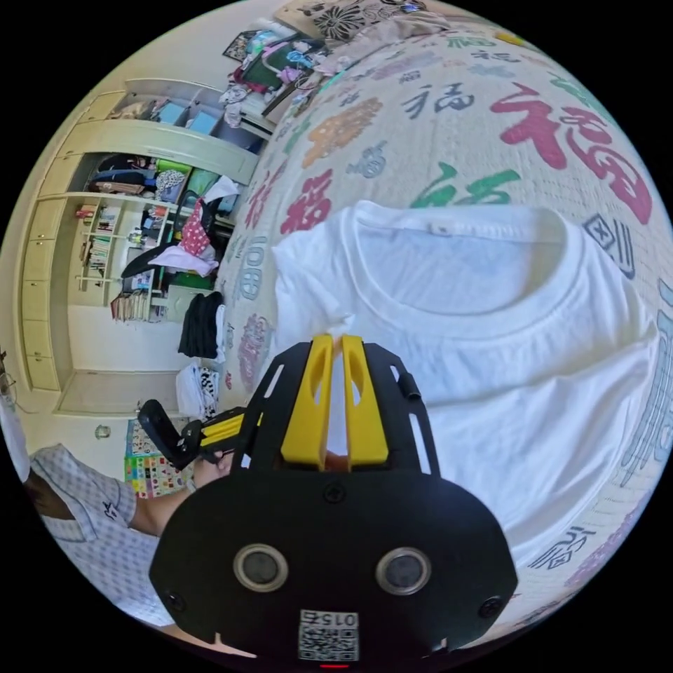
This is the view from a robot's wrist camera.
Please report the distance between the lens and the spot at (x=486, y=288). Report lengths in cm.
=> The depth is 10.0 centimetres.
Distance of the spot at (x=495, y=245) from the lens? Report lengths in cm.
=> Estimated at 9.3 centimetres.
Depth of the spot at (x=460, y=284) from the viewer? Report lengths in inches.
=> Maybe 4.4 inches.
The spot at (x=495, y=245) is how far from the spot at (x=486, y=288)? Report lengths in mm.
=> Approximately 31 millimetres.
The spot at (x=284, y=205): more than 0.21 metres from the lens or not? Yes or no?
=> yes
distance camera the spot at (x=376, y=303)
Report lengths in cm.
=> Around 15.8 centimetres.
